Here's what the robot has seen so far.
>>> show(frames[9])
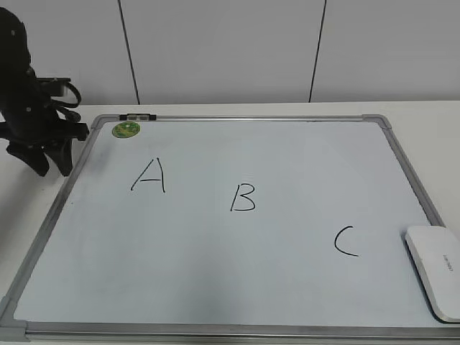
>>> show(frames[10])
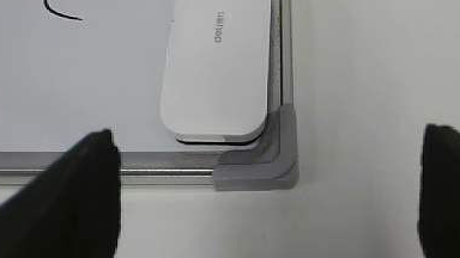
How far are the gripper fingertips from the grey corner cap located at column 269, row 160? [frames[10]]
21.8 cm

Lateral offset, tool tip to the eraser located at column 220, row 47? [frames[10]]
2.5 cm to the left

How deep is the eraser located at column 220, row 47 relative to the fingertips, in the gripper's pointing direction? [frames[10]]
22.7 cm

